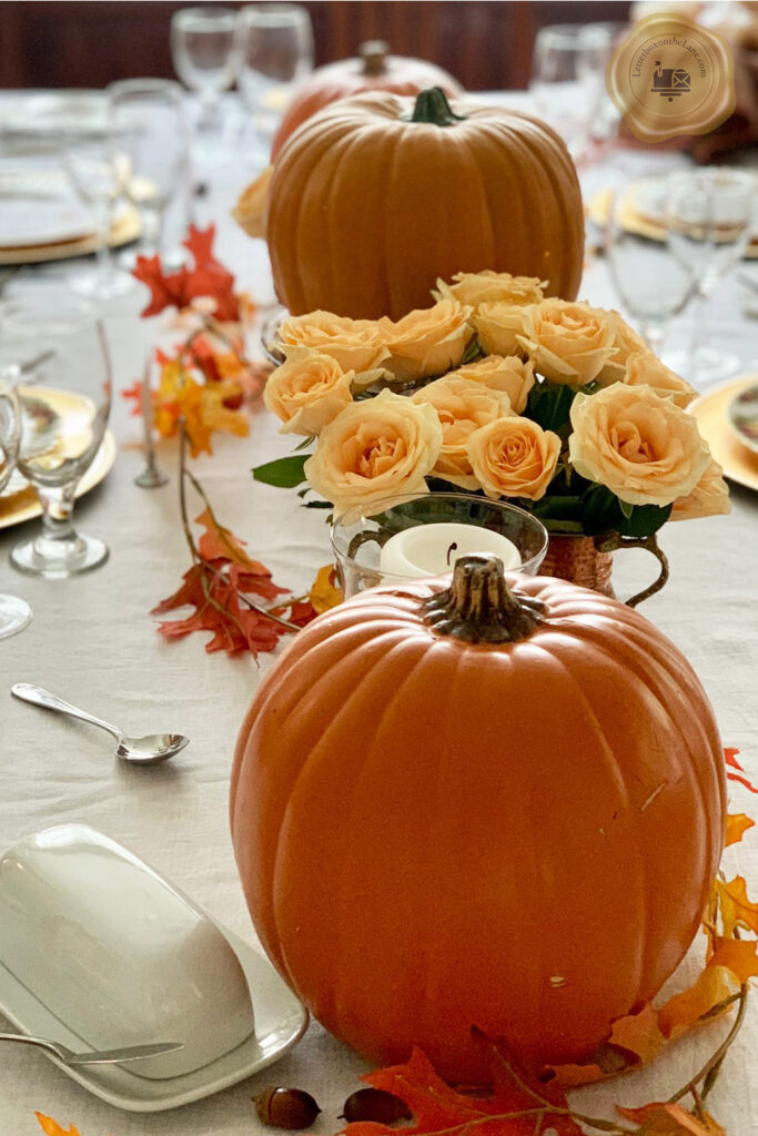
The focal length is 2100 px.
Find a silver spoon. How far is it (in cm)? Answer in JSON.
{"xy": [124, 747], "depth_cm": 136.1}
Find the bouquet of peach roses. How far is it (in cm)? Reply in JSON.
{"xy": [492, 412], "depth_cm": 134.4}
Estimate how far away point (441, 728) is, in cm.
103.8
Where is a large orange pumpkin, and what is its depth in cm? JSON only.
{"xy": [476, 815], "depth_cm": 102.3}
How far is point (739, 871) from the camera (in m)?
1.251
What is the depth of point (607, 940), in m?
1.047
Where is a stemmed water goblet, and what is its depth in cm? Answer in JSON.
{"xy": [151, 149], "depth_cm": 227.4}
